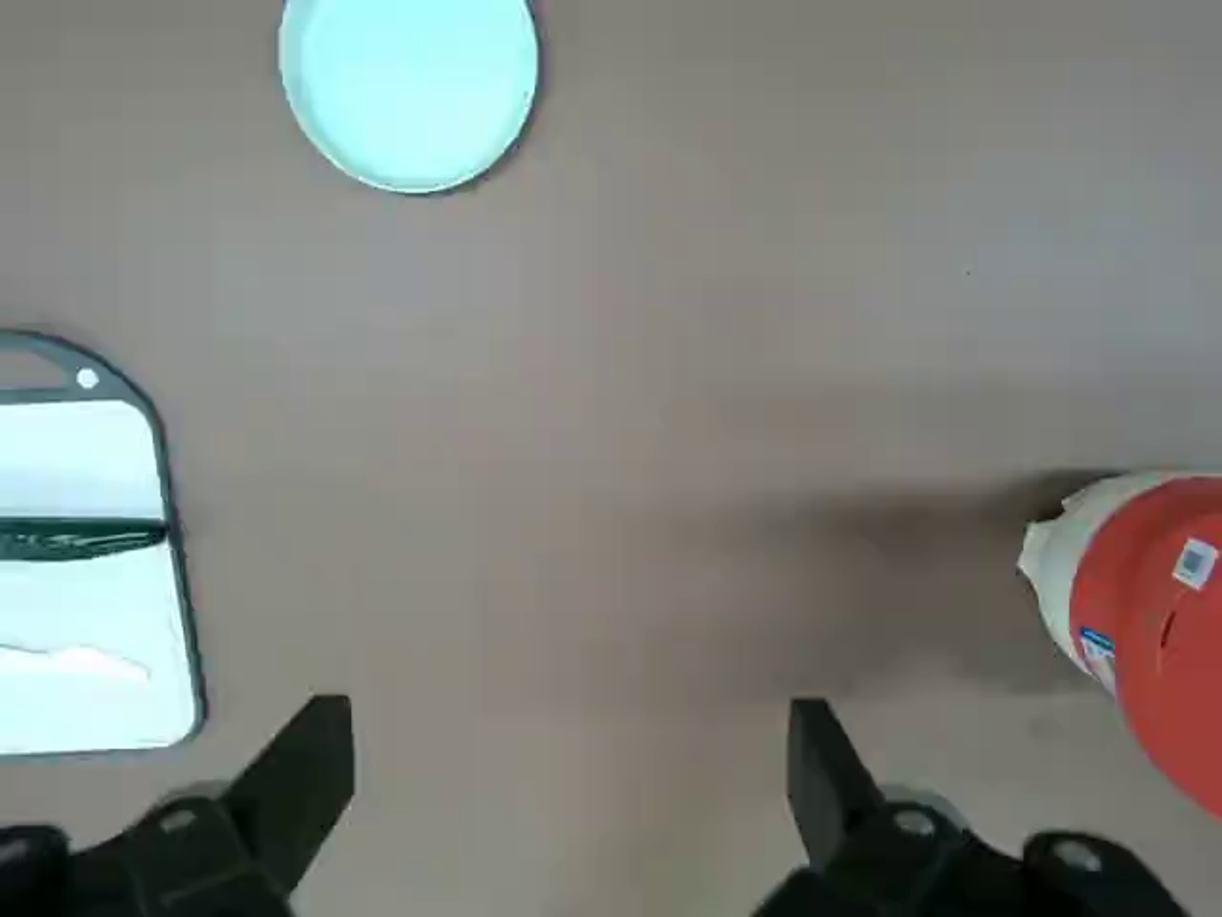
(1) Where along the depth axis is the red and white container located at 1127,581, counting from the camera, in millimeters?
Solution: 471 mm.
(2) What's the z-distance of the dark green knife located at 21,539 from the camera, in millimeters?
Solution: 560 mm.
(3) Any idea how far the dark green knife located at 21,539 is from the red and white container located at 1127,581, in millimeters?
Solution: 786 mm.
